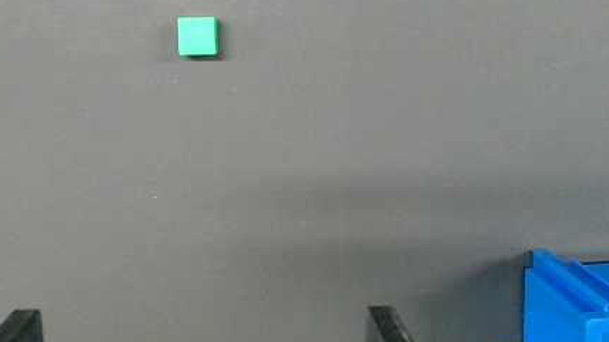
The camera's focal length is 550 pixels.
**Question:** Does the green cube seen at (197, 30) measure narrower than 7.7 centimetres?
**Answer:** yes

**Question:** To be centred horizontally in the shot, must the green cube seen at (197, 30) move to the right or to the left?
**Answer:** right

